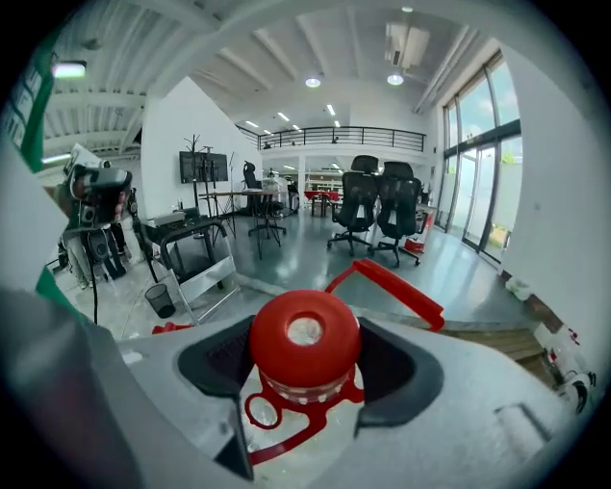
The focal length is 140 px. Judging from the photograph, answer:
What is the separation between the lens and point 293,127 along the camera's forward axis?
19.354 feet

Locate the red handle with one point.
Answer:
[394,285]

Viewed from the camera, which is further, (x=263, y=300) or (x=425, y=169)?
(x=425, y=169)

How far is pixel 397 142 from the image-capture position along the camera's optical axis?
4342mm

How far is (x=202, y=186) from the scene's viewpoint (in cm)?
278.7

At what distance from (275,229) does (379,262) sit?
5.750 ft

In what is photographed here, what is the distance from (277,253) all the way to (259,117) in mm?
7606

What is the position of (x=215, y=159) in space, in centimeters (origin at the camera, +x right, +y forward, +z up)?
(-209.6, 276.6, 196.2)

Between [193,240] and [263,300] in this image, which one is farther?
[193,240]

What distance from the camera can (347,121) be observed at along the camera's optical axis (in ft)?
17.461

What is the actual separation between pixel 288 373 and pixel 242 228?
9.841ft

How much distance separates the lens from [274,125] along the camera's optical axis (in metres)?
5.924

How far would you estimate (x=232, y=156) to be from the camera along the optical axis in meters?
3.256

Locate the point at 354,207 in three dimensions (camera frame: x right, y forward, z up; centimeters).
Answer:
(59.2, 166.8, 44.9)

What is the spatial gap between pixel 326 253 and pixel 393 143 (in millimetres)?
5759

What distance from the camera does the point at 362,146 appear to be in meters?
4.800

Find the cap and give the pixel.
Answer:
(304, 343)

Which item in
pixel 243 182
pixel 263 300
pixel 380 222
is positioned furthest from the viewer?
pixel 243 182

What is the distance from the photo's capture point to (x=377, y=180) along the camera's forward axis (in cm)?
142.1
